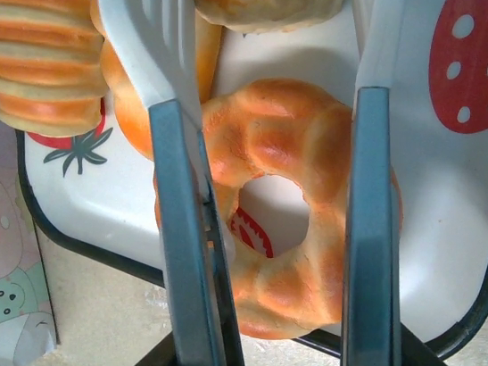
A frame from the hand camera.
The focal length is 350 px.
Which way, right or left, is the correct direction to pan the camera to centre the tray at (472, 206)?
Right
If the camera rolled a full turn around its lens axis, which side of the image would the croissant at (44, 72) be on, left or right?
Left
